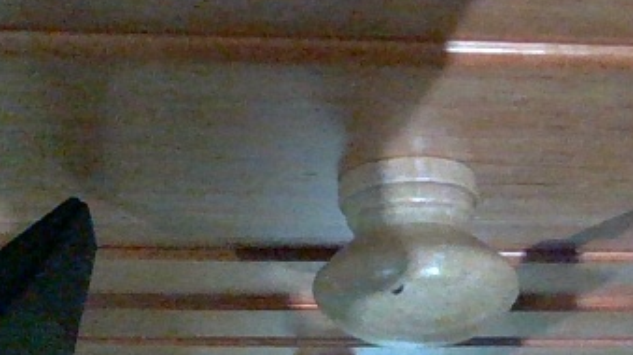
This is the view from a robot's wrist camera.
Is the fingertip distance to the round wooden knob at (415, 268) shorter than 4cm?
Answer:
Yes.
